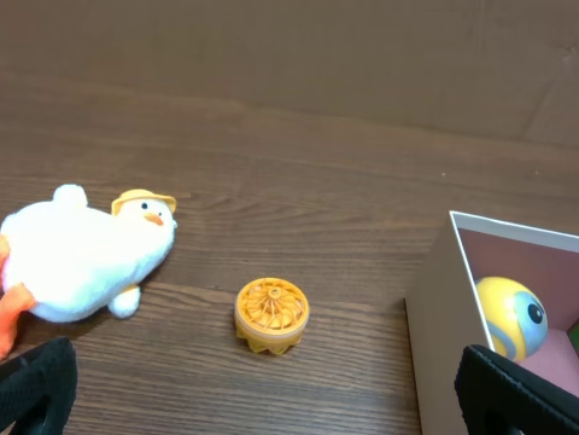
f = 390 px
Prompt: If the yellow-green ball were knocked directly away from the duck, would it slide toward the right or left edge of the picture?
Response: right

Prompt: Suppose a toy car drives from the duck straight to the photo's right side. Does it have to cross the middle of the photo?
Response: yes

Prompt: If I drag the yellow-green ball straight toward the yellow disc, which way does it move in the image, left or right?
Response: left

